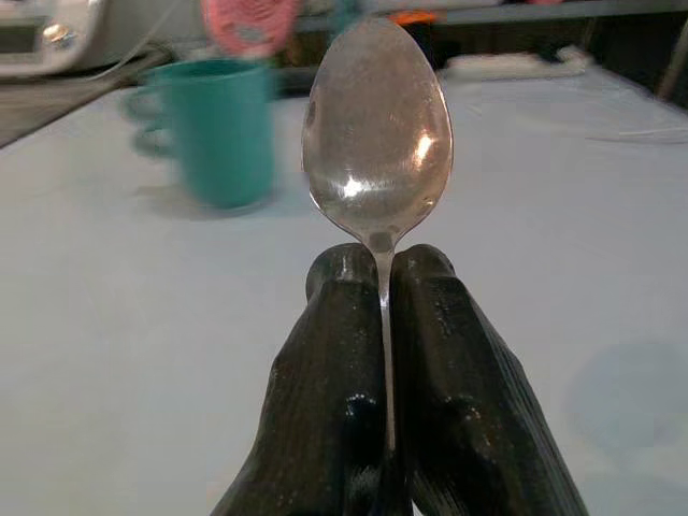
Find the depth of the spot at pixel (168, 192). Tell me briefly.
It's roughly 0.341 m from the lens.
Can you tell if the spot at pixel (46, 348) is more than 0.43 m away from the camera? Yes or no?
No
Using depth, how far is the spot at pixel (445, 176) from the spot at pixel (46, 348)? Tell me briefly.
About 0.200 m, straight-line.
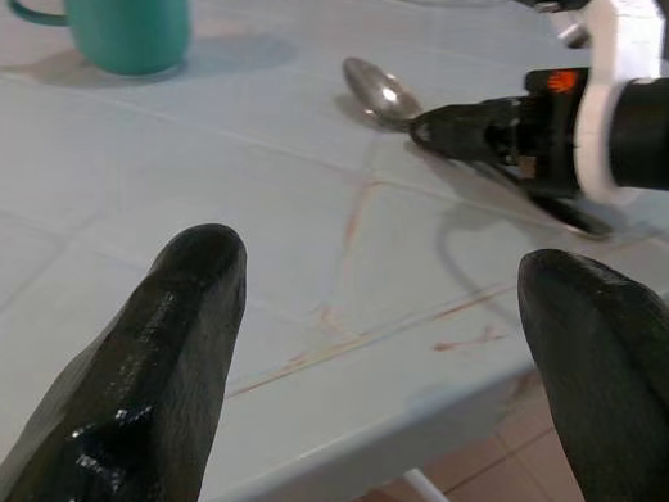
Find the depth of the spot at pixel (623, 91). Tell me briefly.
It's roughly 0.204 m from the lens.
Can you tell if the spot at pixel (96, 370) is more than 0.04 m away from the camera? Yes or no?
Yes
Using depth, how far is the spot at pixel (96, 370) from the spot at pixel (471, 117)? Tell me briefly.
About 0.230 m, straight-line.
